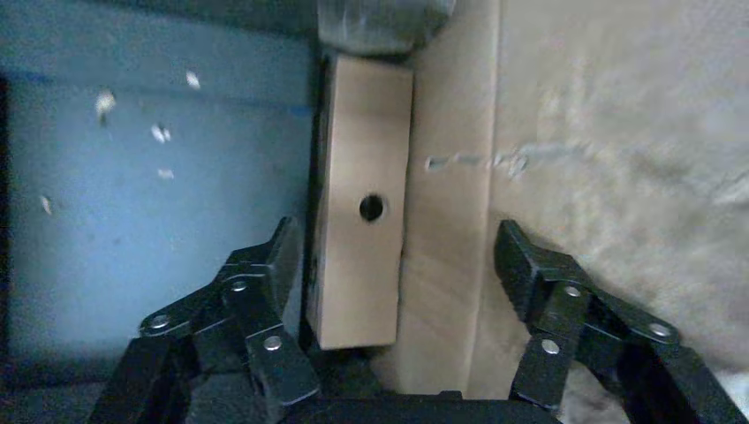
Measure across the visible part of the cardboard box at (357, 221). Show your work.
True span ≈ 16.2 cm
Endpoints: (349, 346), (369, 61)
Span in the image = sqrt((369 - 349)^2 + (346 - 61)^2) = 286 px
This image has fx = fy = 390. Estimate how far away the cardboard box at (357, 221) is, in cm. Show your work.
Distance from the camera = focal length * true span / span in the image = 390 * 16.2 / 286 = 22.1 cm
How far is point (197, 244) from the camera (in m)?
0.240
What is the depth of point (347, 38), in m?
0.201
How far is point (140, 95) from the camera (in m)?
0.218
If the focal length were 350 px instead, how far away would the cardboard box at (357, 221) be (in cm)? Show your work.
Distance from the camera = focal length * true span / span in the image = 350 * 16.2 / 286 = 19.8 cm
